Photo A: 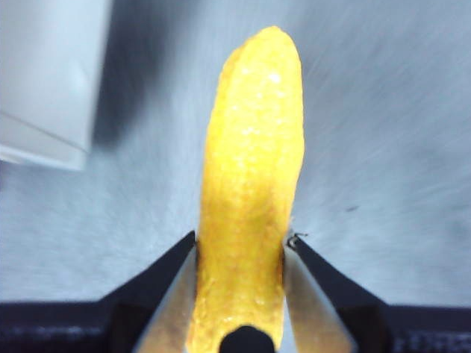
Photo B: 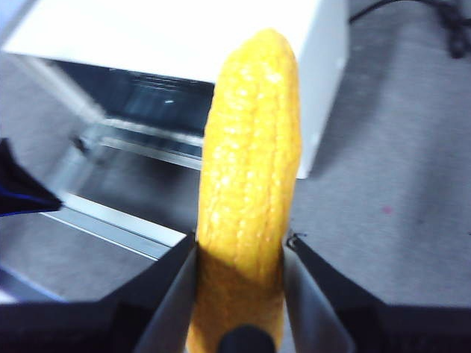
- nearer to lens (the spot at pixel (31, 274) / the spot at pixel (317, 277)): the spot at pixel (317, 277)
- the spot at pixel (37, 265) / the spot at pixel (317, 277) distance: 54 centimeters
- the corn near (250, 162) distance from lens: 11 centimeters
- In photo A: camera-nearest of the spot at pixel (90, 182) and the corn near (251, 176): the corn near (251, 176)
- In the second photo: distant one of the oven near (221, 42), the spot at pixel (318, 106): the spot at pixel (318, 106)
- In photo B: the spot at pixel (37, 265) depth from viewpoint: 51 centimeters
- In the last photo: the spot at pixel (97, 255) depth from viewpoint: 49 centimeters
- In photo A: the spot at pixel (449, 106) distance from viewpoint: 27 centimeters
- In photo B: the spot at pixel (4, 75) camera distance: 75 centimeters
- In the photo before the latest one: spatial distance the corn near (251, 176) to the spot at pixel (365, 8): 24 centimeters
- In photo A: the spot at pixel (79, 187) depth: 25 centimeters
